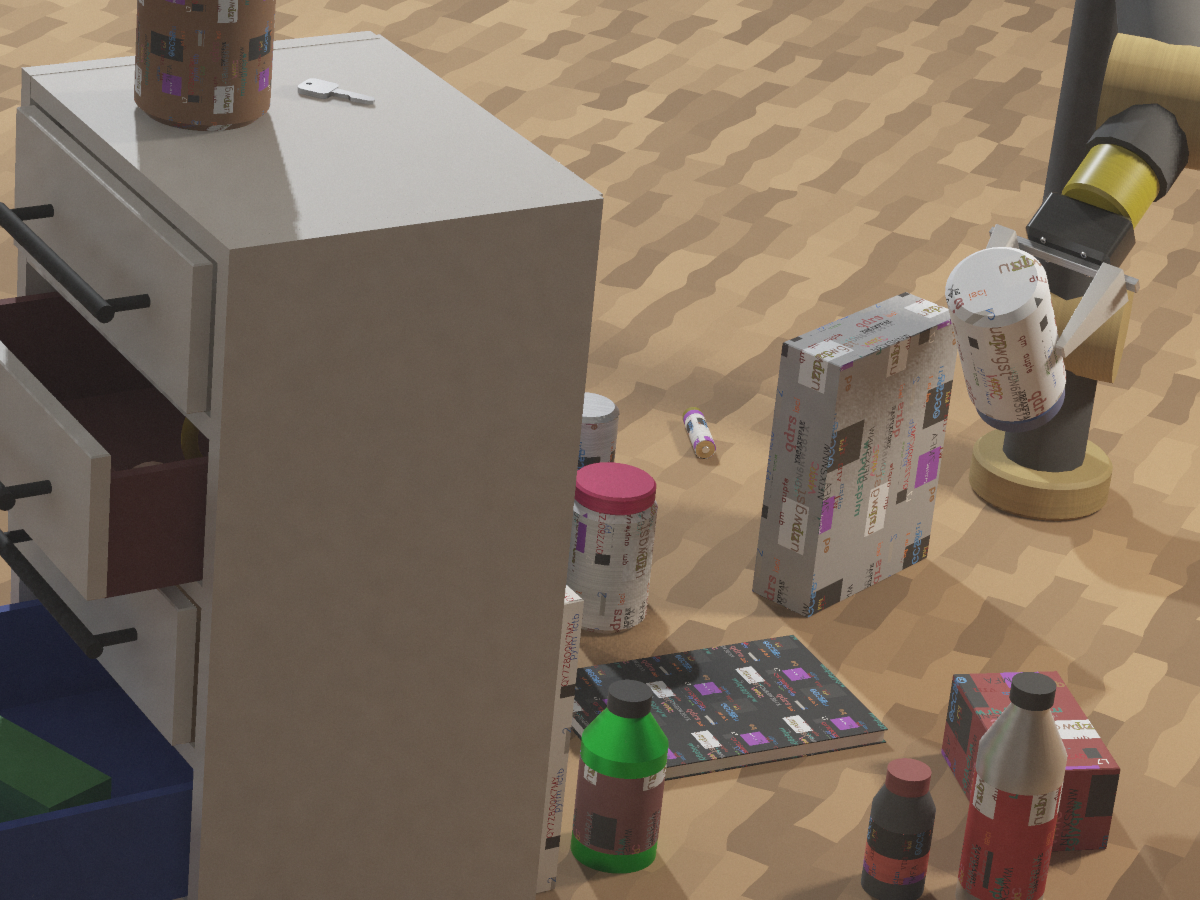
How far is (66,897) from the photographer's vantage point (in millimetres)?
2105

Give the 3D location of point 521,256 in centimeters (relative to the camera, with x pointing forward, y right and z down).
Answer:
(204.9, -4.5, -11.1)

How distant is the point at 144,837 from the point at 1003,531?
1.059m

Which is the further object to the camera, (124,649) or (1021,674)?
(1021,674)

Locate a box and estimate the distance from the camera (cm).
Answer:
(855, 453), 276.7 cm

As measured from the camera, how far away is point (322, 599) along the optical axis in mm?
2080

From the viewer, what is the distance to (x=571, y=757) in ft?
8.456

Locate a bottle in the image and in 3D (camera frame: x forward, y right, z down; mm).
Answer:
(1014, 798), at (2388, 277, 233)

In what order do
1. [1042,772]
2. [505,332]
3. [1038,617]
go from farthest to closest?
[1038,617]
[1042,772]
[505,332]

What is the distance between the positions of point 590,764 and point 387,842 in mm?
264

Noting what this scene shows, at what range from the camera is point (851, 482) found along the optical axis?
2.778 meters

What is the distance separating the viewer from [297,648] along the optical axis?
2086 millimetres

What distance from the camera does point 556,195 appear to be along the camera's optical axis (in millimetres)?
2059

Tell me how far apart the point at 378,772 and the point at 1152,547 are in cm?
101.0

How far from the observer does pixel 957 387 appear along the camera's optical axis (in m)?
3.223

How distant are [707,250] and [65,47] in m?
0.794

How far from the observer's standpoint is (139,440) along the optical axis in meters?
2.207

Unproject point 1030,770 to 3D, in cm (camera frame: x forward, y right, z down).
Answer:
(237.8, 28.7, 21.4)

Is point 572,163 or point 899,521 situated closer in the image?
point 899,521
